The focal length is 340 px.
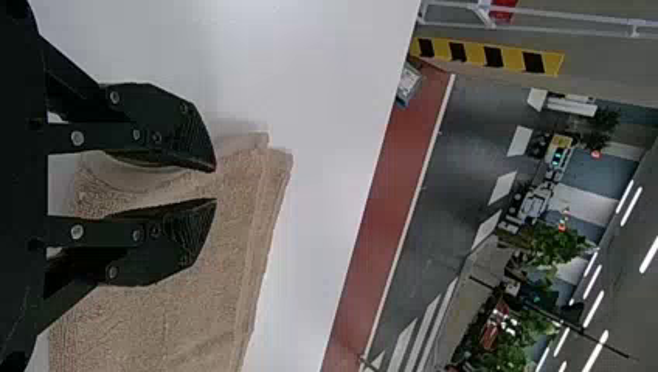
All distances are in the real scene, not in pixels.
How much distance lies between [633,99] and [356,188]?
6.964 feet

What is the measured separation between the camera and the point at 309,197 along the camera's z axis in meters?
0.39

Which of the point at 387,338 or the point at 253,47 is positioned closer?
the point at 253,47

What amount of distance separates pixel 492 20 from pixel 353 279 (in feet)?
6.47

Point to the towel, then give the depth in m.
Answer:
(225, 233), 0.291 m

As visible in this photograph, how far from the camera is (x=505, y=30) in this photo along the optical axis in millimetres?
1618

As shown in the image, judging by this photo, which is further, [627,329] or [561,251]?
[561,251]

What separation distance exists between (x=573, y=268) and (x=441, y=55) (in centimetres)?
1364.6

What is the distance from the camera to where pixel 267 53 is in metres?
0.28

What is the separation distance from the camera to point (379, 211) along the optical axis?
101.99 inches

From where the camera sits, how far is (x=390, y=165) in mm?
2455

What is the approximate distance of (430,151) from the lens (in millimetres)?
2964

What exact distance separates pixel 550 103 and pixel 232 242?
8979 mm

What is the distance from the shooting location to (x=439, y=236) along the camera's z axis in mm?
4214

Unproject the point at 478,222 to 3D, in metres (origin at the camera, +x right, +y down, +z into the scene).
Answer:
(2.635, 0.668, 5.902)

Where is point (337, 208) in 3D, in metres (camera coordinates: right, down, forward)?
(0.011, 0.031, 0.439)

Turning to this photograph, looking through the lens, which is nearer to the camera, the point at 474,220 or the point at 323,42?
the point at 323,42

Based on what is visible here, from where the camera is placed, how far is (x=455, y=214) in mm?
4443
